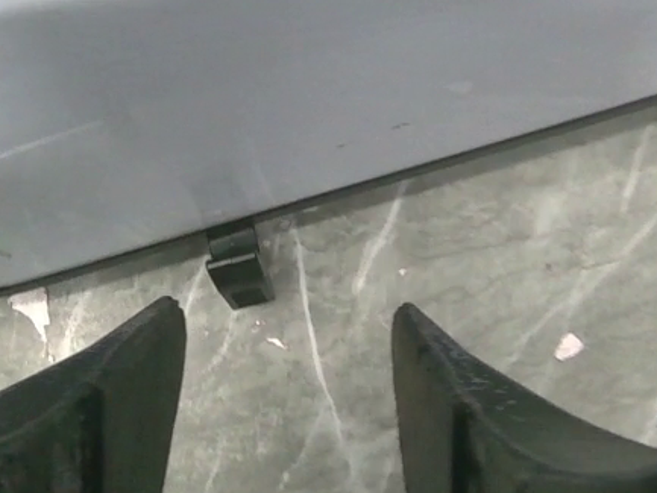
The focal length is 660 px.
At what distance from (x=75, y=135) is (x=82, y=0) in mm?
33

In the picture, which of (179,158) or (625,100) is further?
(625,100)

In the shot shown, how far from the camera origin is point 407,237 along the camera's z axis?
208 mm

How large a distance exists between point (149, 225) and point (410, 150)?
67 millimetres

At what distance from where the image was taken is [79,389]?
9.2 cm

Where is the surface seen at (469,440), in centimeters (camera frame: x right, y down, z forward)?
(1.7, 2.4, 8.0)

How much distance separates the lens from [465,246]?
8.36 inches

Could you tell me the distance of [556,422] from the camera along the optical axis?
0.084 metres

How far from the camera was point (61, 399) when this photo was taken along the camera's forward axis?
88mm

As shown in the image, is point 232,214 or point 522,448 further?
point 232,214

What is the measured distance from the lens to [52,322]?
19.3cm

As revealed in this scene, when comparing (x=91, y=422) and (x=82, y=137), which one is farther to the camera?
(x=82, y=137)

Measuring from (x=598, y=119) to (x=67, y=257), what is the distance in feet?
0.486

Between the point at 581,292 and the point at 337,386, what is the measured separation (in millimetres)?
89

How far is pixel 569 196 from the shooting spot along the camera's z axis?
0.215m

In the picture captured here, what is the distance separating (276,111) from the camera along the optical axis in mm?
124

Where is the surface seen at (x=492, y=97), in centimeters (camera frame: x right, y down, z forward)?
(3.7, -3.4, 14.9)

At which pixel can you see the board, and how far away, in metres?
(279, 52), 0.107 metres
